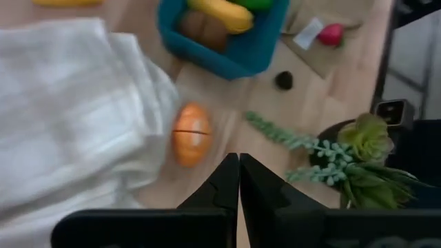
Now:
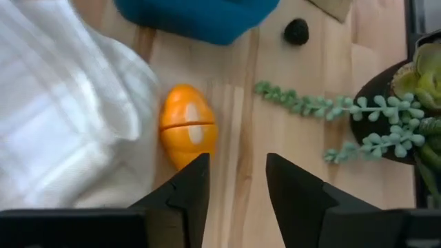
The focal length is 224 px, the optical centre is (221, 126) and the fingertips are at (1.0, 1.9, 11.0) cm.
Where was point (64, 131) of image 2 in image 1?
[116, 120]
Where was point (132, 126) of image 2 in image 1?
[159, 126]
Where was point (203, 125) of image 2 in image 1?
[202, 134]
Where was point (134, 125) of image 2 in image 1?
[160, 125]
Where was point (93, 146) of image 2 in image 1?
[133, 133]
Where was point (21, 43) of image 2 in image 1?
[104, 62]
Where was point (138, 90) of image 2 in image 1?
[165, 103]
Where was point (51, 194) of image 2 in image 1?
[104, 156]
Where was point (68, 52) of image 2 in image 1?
[129, 71]
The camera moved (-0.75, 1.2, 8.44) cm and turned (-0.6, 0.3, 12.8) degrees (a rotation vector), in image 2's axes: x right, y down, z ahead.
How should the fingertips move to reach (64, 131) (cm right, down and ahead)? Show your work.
Match in image 1: (116, 120)
Lens distortion: small
With the camera's turn undone = (116, 120) rotated by (0.6, -0.3, -12.8) degrees = (116, 141)
Shift in x = 116 - 64 = 52 px
Pixels from centre = 116 - 221 = -105 px
Depth = (focal length · move right - pixels from centre · move ahead) / shift = (224 · (-0.75) - (-105) · 8.44) / 52 = (-168 - (-886.2)) / 52 = 718.2 / 52 = 13.8 cm
Right of the camera ≈ -9.8 cm
Down from the camera ≈ 0.4 cm
From the fingertips = (right, down, depth) - fingertips = (-9.8, 0.4, 13.8) - (1.0, 1.9, 11.0) = (-10.8, -1.5, 2.8) cm
Between the fingers? no
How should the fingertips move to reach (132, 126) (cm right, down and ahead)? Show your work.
Match in image 1: (159, 126)
Lens distortion: small
With the camera's turn undone = (159, 126) rotated by (0.6, -0.3, -12.8) degrees = (159, 138)
Shift in x = 159 - 132 = 27 px
Pixels from centre = 159 - 221 = -62 px
Depth = (focal length · move right - pixels from centre · move ahead) / shift = (224 · (-0.75) - (-62) · 8.44) / 27 = (-168 - (-523.28)) / 27 = 355.28 / 27 = 13.2 cm
Right of the camera = (x - centre x) · depth / focal length = (132 - 221) · 13.2 / 224 = -5.2 cm
Down from the camera = (y - centre y) · depth / focal length = (126 - 126) · 13.2 / 224 = 0.0 cm
From the fingertips = (right, down, depth) - fingertips = (-5.2, 0.0, 13.2) - (1.0, 1.9, 11.0) = (-6.2, -1.9, 2.2) cm
Between the fingers? no
